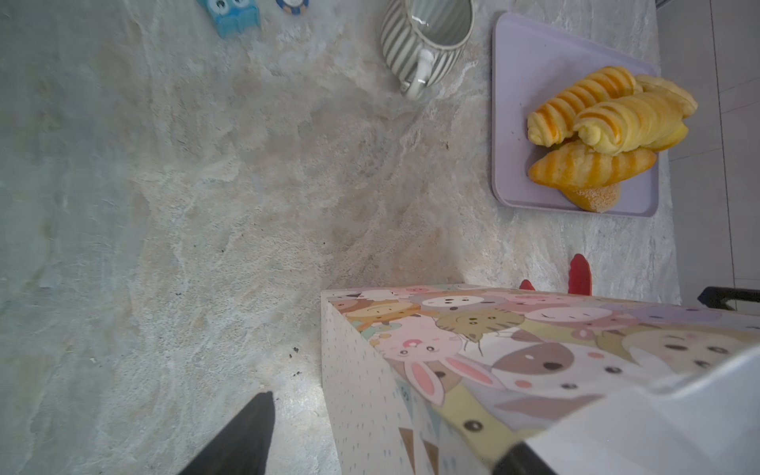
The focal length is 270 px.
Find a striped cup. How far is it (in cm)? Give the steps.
Location: (410, 35)
Opposite edges: (381, 49), (462, 49)
Apparent size = 462 − 381 = 81 px
True size ≈ 9.2 cm
Depth = focal length × true size / apparent size = 270 × 9.2 / 81 = 30.7 cm
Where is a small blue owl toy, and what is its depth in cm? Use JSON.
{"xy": [228, 17], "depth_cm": 27.3}
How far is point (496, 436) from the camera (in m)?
0.069
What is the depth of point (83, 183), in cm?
24.8
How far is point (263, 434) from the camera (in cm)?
8.4
